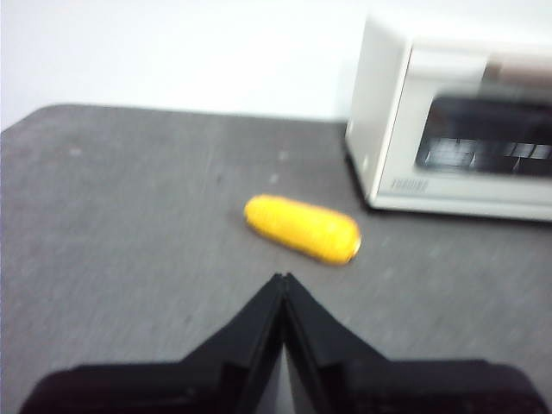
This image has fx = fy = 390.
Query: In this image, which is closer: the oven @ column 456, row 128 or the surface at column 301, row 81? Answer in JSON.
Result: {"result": "oven @ column 456, row 128"}
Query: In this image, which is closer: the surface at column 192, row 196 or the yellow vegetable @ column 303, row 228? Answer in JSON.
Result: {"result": "yellow vegetable @ column 303, row 228"}
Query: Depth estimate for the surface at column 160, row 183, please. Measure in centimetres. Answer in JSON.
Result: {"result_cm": 50.9}
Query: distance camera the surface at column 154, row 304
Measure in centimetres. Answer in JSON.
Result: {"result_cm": 33.3}
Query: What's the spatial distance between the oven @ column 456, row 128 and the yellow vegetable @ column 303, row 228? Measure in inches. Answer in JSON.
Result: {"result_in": 7.5}
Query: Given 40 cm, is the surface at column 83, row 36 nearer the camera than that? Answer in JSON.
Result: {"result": false}
